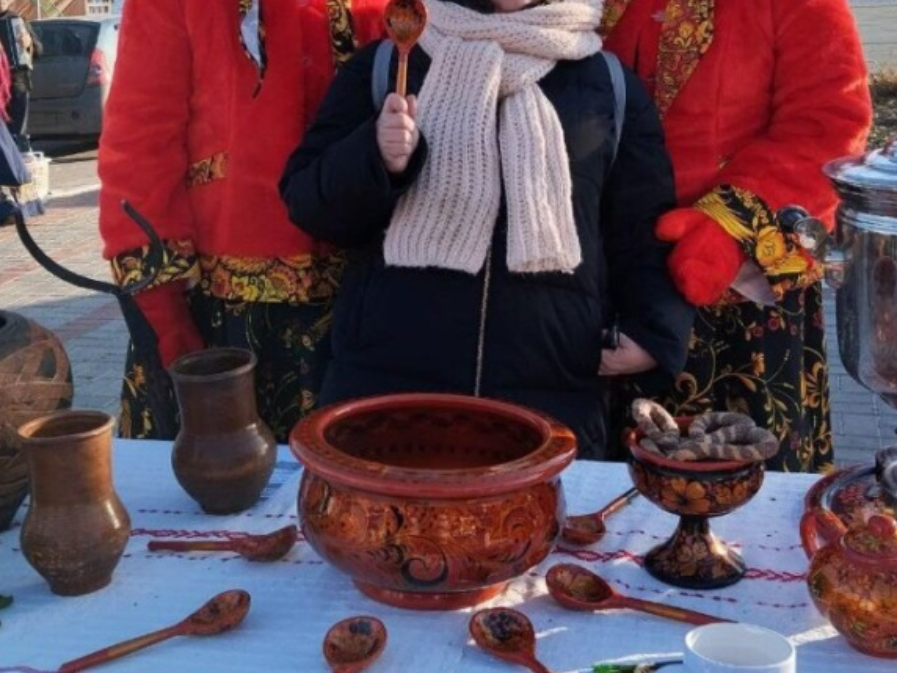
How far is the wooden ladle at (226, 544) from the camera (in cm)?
149.6
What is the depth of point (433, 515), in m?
1.262
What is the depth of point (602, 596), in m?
1.333
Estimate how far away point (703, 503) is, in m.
1.373
